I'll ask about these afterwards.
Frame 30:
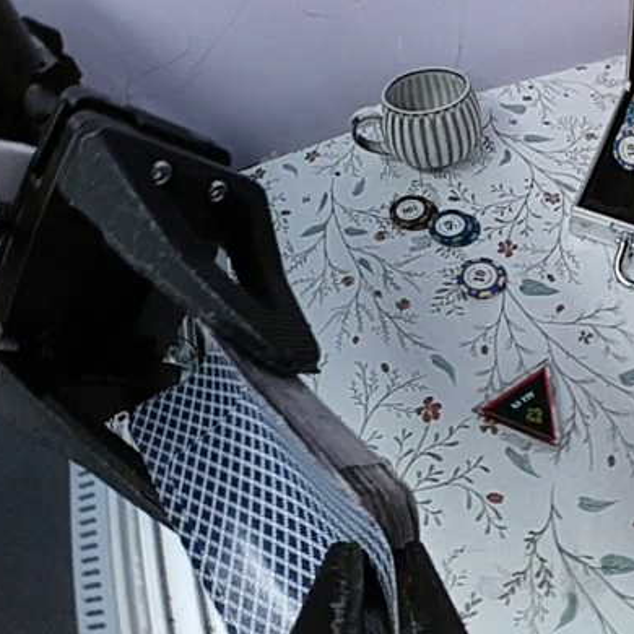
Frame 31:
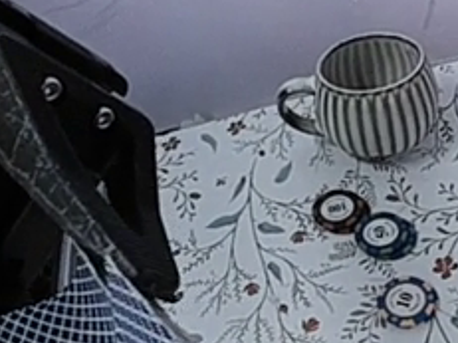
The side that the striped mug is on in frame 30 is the right.
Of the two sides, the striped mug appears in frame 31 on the right.
